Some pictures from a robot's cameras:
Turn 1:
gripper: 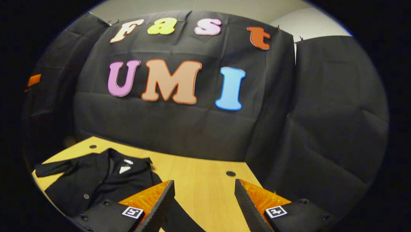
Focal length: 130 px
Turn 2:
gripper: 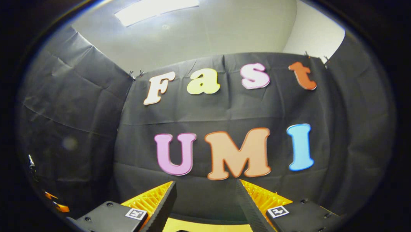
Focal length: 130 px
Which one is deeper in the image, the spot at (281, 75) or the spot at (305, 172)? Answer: The spot at (281, 75)
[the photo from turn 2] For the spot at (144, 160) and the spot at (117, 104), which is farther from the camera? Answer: The spot at (117, 104)
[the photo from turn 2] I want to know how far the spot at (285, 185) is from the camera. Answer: 476 millimetres
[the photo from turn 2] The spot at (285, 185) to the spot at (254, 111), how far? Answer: 508 millimetres
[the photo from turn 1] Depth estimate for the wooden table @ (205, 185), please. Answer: 470 millimetres
